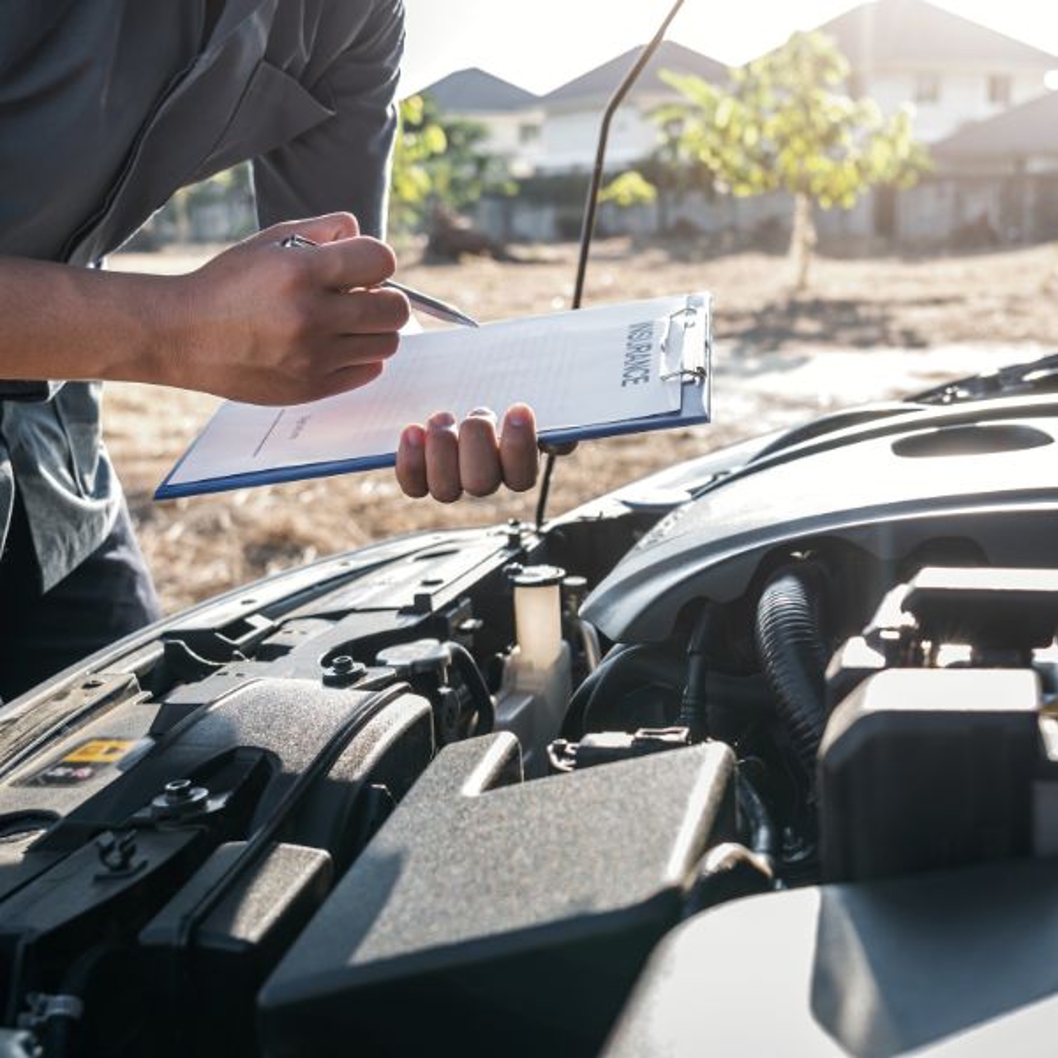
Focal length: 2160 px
- the pen z distance from camera: 1.17 m
- distance from camera to the clipboard: 1.20 m
- farther of the spot at <946, 843> and the spot at <487, 417>: The spot at <487, 417>
- viewer distance to the spot at <436, 447>: 1.13 m
- the spot at <739, 591> depth estimate: 1.13 m
